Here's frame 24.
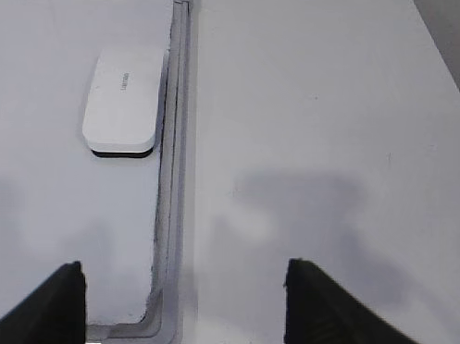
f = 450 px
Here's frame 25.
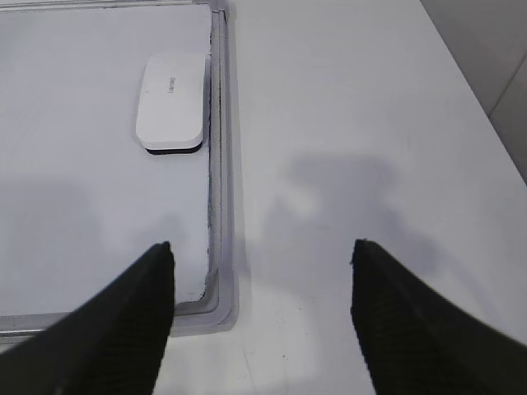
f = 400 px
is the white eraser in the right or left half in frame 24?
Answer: left
